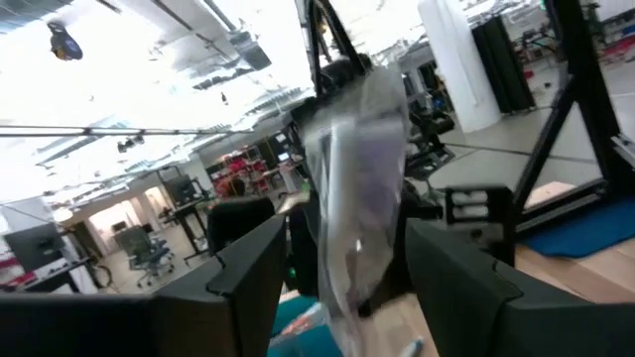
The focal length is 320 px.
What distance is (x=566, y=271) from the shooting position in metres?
0.46

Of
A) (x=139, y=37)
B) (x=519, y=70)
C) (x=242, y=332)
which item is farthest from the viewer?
(x=519, y=70)

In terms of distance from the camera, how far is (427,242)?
0.09m

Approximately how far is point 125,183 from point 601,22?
667.9cm

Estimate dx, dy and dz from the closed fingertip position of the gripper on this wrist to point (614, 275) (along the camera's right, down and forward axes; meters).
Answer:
(0.380, 0.105, 0.310)

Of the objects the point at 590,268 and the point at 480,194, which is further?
the point at 590,268

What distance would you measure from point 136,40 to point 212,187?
2.28m

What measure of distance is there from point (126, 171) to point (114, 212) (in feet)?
2.04

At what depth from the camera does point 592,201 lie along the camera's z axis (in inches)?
22.75

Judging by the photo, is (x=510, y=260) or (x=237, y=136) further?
(x=237, y=136)

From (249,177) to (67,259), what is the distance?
2549mm

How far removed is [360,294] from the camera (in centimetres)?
11.8

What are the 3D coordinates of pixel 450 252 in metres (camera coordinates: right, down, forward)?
(0.032, 0.017, 0.079)

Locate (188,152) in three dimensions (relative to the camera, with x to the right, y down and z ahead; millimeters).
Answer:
(-2074, -458, 5048)

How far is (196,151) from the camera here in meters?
5.09

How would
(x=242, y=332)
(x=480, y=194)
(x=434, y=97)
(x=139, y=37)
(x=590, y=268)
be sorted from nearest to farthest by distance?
(x=242, y=332) → (x=480, y=194) → (x=590, y=268) → (x=139, y=37) → (x=434, y=97)

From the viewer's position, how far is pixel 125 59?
3.67 meters

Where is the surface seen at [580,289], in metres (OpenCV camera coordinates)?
(0.346, 0.143, 0.421)

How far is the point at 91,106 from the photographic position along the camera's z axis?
12.751 feet

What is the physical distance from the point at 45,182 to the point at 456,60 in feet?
18.41

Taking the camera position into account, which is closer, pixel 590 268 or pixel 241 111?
pixel 590 268

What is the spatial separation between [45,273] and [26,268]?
0.509ft

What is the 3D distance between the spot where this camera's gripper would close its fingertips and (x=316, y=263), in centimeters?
9.0

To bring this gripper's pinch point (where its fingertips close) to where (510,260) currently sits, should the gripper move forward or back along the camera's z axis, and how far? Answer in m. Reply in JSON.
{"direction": "forward", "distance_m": 0.088}

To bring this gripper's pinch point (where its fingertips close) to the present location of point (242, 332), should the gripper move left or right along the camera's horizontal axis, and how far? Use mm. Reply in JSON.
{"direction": "left", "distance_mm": 25}

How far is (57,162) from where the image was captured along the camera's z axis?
4.12 meters

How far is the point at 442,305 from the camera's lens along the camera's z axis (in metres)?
0.08
